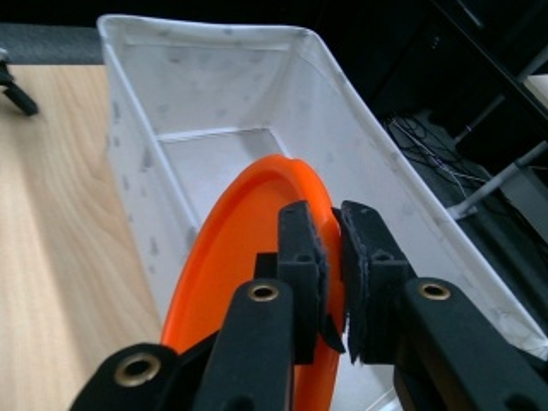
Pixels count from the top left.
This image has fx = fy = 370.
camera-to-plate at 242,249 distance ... 21.0 cm.
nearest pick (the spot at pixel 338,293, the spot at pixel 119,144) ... The spot at pixel 338,293.
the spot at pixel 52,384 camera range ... 35.6 cm.
